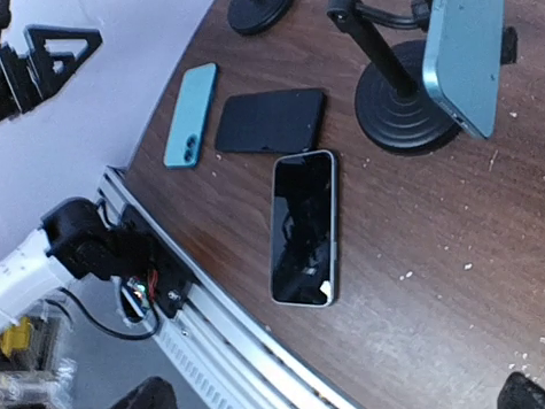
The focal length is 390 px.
- Where should a robot be, left or right of the blue phone at <184, 143>, to push it away from the side edge of the picture it's nearest?
= left
- If the arm reached for the image centre instead of the blue phone at <184, 143>, which way would it be off from the blue phone at <184, 143>, left or right?
= right
